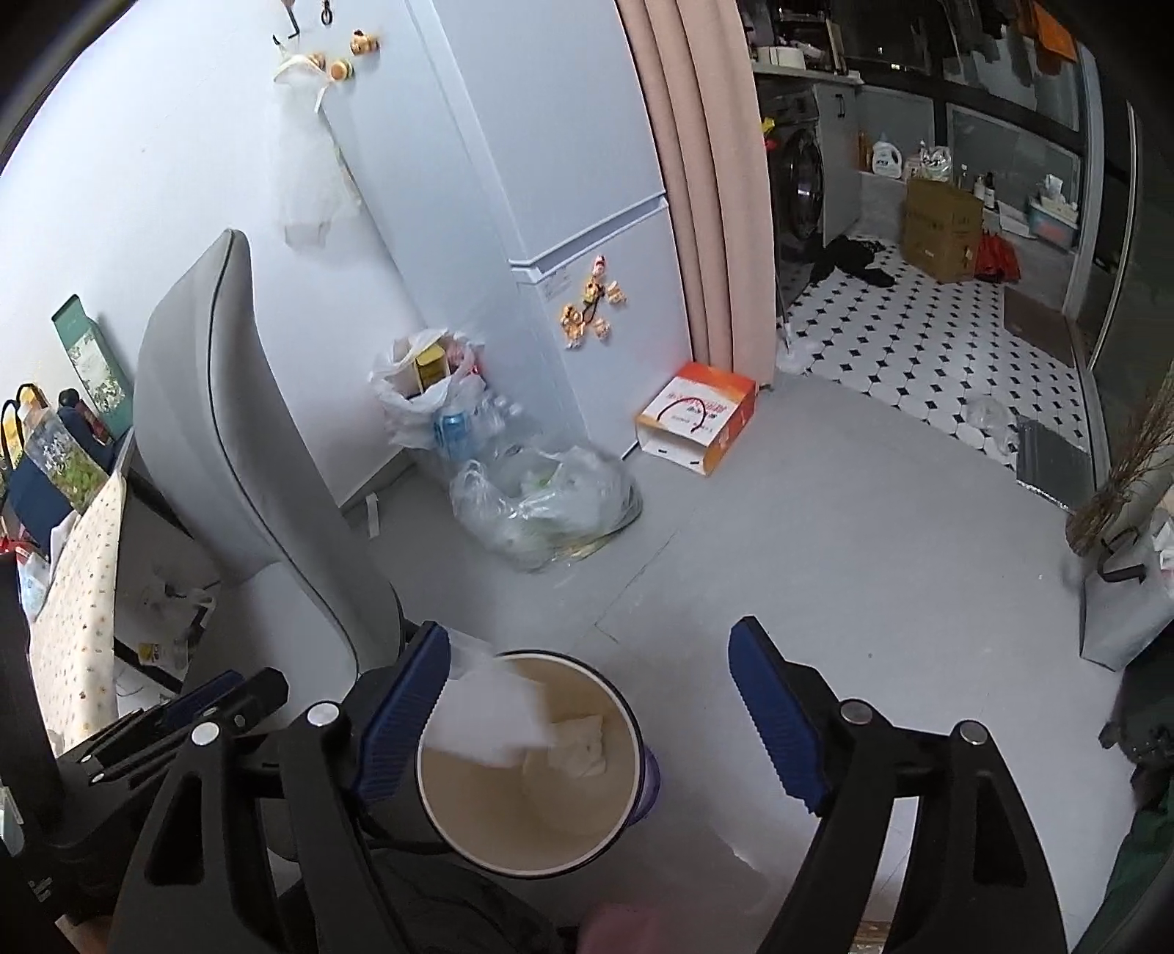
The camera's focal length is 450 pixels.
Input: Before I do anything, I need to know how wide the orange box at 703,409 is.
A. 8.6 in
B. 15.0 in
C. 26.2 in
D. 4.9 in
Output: A. 8.6 in
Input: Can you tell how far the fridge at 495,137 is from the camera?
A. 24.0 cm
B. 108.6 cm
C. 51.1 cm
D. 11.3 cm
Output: C. 51.1 cm
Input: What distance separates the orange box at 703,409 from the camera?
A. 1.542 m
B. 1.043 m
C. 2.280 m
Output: B. 1.043 m
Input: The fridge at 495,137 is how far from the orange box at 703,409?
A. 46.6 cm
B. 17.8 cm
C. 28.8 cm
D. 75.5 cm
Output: D. 75.5 cm
